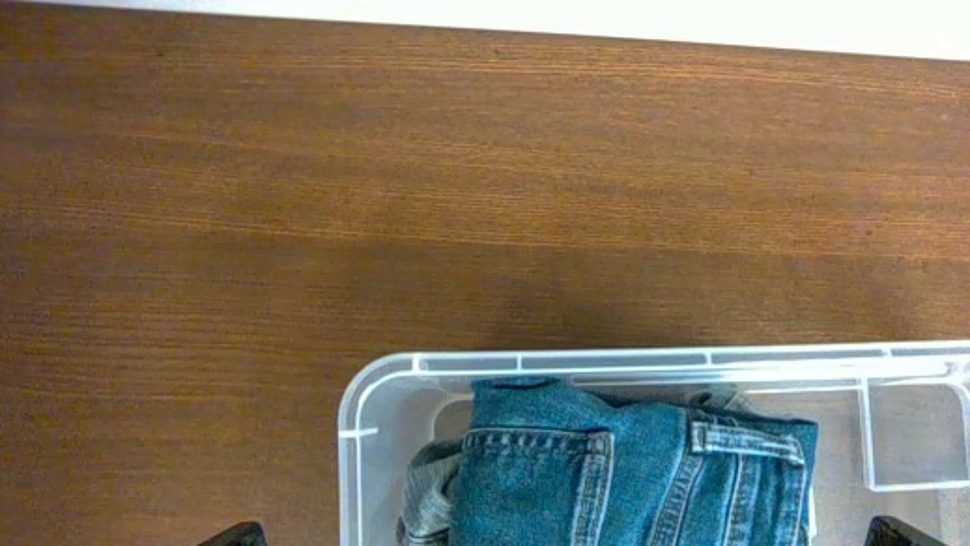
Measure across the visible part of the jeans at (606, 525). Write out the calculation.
Actual span ~ 19.5 cm
Endpoints: (400, 525), (810, 525)
Span in pixels = 810 - 400 = 410 px
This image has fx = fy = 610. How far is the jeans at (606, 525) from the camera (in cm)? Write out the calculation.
Distance from the camera = focal length * actual span / span in pixels = 610 * 19.5 / 410 = 29.0 cm
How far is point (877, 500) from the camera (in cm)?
39.7
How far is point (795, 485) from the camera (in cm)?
29.2
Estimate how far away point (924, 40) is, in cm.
41.9
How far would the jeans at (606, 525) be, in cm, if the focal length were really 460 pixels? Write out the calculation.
Distance from the camera = focal length * actual span / span in pixels = 460 * 19.5 / 410 = 21.9 cm
